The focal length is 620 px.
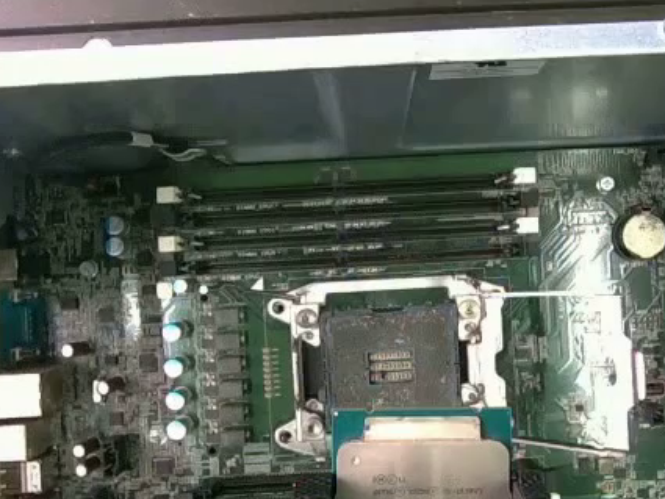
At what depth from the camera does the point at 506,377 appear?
0.911 feet

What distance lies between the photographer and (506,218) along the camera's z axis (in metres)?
0.279

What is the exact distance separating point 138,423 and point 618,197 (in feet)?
0.796

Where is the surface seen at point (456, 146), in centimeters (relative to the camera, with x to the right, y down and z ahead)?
(5.3, -4.4, 26.5)

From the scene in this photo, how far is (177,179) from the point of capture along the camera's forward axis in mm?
287

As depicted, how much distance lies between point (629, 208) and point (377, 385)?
141 millimetres

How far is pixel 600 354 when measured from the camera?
0.262 m

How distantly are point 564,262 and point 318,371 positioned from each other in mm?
123

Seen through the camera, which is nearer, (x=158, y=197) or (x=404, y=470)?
(x=404, y=470)

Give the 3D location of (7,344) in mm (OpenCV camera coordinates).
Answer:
(-136, 40, 271)

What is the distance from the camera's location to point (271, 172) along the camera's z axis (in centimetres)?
28.8

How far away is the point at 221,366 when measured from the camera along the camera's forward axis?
28.5cm

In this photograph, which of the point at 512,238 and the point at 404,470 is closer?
the point at 404,470

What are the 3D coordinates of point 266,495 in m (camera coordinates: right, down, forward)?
(-0.029, 0.110, 0.280)

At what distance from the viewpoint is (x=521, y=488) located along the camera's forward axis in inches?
5.61

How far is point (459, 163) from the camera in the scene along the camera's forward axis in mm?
281

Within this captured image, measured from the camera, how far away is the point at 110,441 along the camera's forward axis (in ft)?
0.937

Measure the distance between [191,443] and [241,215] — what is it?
106mm

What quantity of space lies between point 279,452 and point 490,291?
0.120 m

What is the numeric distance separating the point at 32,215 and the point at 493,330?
21.4cm
